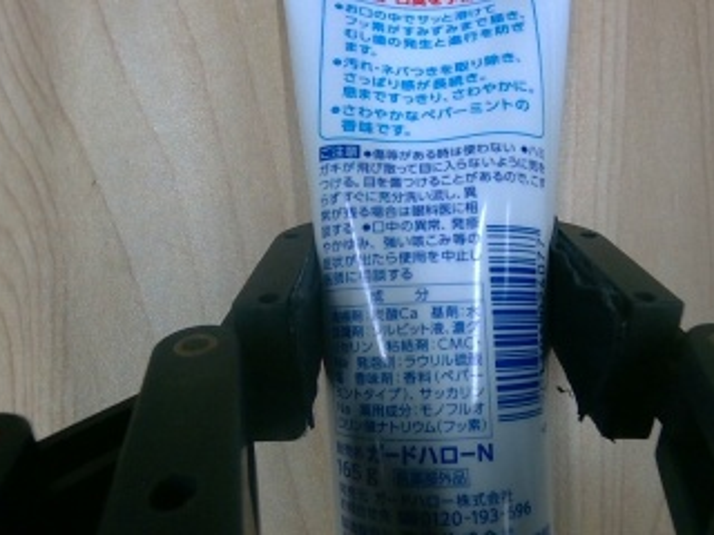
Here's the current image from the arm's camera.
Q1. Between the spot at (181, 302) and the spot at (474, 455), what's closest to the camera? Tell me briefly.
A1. The spot at (474, 455), by the look of it.

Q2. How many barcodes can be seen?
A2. There is one barcode.

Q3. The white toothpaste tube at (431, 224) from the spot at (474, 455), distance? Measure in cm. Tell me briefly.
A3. Around 3.9 cm, point to point.

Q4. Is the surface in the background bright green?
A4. No, it's light brown.

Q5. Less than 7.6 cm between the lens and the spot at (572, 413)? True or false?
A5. false

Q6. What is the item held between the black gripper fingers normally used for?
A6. It is normally used for brushing and cleaning teeth.

